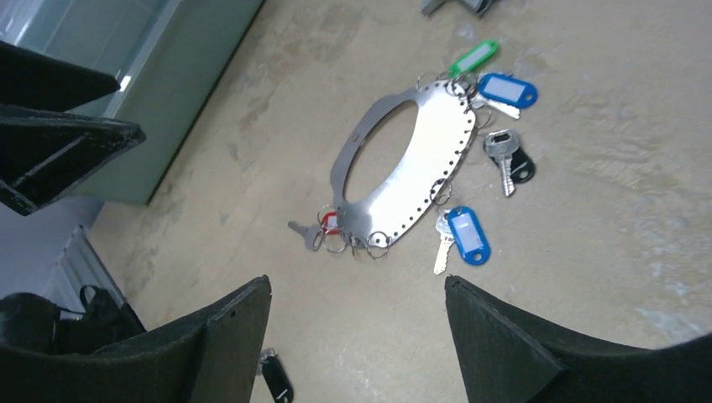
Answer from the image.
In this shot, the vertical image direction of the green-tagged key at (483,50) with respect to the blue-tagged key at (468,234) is up.
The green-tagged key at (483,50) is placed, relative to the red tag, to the right in this shot.
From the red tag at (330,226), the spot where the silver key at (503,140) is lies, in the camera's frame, 5.6 inches right, 2.8 inches up and 2.7 inches back.
